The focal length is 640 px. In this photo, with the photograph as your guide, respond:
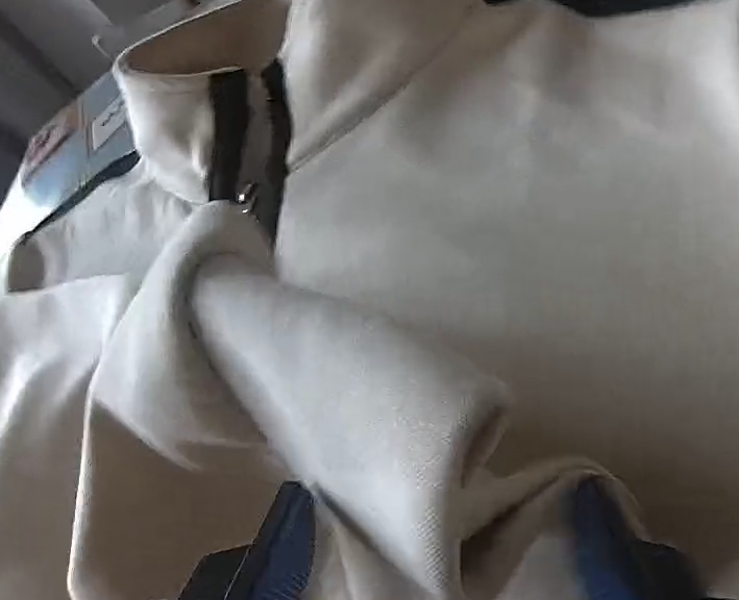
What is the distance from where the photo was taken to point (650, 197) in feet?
0.478

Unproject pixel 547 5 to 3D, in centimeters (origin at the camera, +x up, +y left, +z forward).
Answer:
(11.2, -6.4, 21.7)

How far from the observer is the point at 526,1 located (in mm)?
224

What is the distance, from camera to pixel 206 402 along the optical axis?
13.1 cm

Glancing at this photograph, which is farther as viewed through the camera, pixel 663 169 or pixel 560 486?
pixel 663 169

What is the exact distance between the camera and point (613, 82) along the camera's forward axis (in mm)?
170

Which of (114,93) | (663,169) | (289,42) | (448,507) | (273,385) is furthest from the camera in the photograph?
(114,93)

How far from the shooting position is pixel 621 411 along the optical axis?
0.414ft

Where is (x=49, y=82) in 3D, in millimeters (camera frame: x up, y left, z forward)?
(605, 896, 1550)

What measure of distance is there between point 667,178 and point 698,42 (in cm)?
5.6

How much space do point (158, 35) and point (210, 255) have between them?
0.595 feet

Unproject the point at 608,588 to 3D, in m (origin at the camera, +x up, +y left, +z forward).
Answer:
(-0.042, -0.034, 0.082)

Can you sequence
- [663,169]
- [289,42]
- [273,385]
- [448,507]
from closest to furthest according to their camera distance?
[448,507]
[273,385]
[663,169]
[289,42]

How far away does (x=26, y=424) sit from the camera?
0.237m

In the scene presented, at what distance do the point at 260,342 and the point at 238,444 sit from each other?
0.029 m

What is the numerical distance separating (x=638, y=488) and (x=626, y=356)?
30 mm

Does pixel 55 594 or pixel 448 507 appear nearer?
pixel 448 507

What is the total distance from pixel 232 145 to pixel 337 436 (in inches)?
6.65

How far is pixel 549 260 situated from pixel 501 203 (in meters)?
0.025

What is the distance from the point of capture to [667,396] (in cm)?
12.2

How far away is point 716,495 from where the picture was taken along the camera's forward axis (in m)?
0.105

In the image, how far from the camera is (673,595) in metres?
0.073
